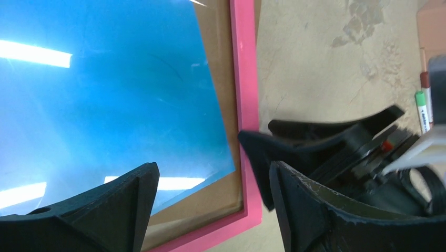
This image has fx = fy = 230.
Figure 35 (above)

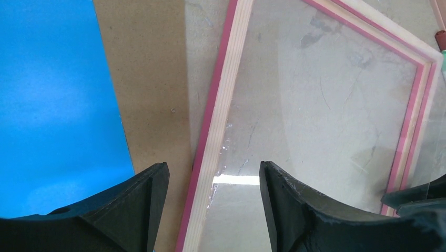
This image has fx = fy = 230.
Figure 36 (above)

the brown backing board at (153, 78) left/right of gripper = left
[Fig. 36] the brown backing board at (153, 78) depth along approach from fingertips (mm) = 72
